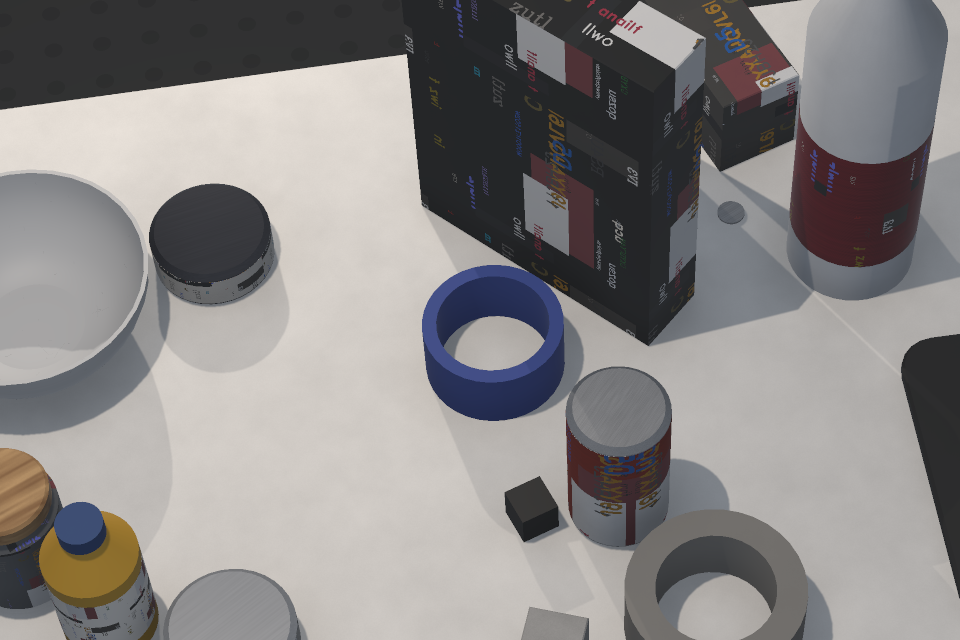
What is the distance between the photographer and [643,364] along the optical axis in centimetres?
180.0

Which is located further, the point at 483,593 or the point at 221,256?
the point at 221,256

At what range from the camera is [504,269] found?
1790 millimetres

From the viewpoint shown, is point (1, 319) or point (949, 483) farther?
point (1, 319)

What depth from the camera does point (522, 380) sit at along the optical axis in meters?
1.745

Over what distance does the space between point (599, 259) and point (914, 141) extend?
22.5cm

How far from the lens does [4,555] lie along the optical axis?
1.648m

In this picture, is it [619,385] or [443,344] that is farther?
[443,344]

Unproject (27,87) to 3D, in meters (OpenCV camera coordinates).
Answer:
(-0.501, -0.257, 2.919)

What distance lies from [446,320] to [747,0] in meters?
1.245

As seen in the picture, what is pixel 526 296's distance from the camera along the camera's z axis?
1.794m

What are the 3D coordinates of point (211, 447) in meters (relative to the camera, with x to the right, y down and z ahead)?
(-0.181, 0.086, 1.777)

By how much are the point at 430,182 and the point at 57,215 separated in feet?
0.861

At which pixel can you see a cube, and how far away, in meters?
(531, 509), 1.710 meters

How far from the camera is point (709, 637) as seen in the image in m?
1.682

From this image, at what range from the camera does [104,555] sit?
1.613 metres

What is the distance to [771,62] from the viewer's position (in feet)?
6.063

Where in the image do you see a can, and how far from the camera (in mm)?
[618, 455], 1623 mm

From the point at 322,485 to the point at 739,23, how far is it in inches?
17.54
